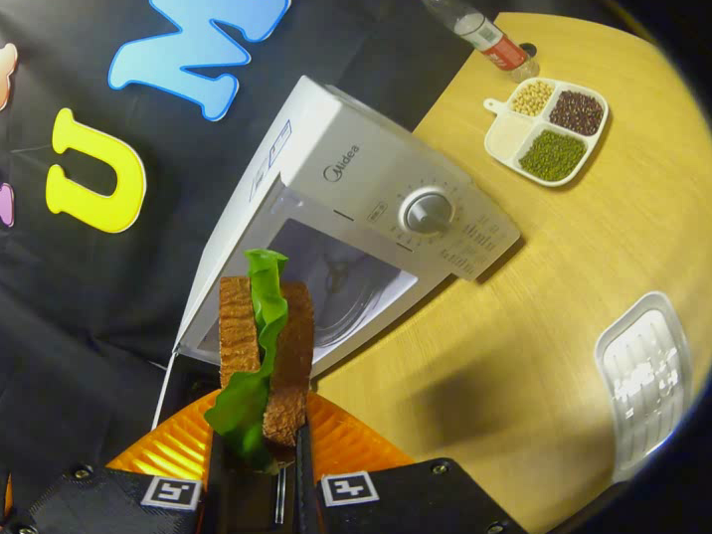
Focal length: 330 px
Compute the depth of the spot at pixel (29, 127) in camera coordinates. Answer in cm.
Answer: About 37.0 cm.
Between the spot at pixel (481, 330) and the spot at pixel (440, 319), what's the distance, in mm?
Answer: About 68 mm.
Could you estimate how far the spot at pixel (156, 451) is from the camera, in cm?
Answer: About 6.8 cm.
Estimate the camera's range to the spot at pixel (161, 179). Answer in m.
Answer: About 0.570 m.
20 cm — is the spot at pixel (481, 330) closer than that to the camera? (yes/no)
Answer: No.
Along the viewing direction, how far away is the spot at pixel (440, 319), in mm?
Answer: About 384 mm.
